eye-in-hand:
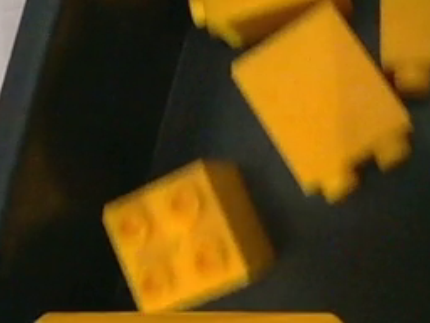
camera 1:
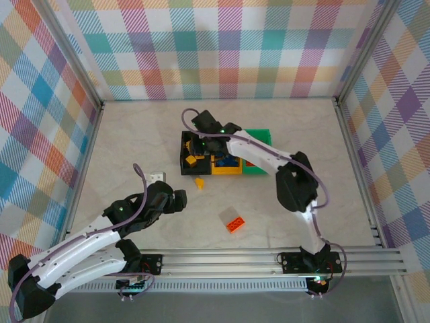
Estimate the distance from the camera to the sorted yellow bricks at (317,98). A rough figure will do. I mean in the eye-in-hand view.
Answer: 17 cm
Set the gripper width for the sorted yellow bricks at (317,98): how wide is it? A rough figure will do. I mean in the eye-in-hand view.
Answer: 3 cm
